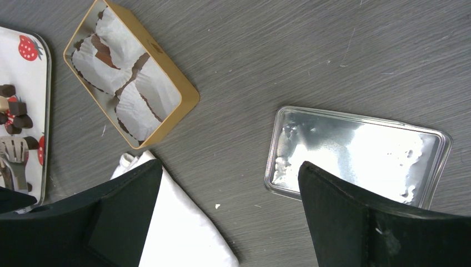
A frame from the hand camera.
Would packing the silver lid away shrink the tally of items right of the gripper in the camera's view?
yes
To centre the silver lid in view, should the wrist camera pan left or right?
right
